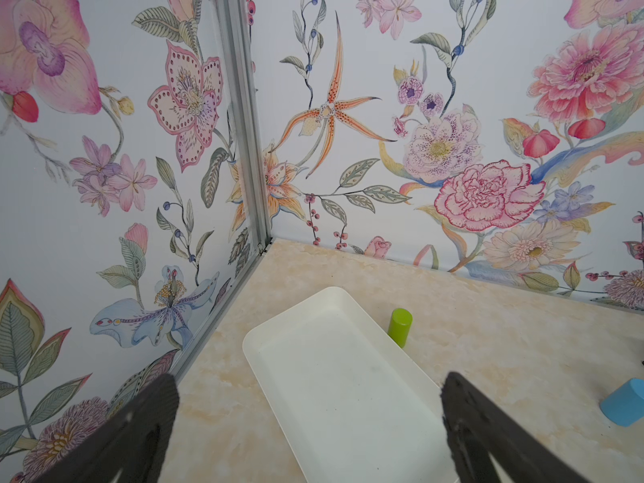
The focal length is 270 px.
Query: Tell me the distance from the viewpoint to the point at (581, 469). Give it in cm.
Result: It's 32.8 cm away.
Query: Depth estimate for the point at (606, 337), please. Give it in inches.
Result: Close to 18.2 in.
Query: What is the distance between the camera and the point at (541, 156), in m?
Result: Somewhere near 0.434 m.
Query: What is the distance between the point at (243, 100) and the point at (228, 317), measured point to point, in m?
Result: Best guess: 0.365 m.
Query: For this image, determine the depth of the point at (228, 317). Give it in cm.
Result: Maybe 46.9 cm.
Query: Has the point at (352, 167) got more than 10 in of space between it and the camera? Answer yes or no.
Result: Yes.
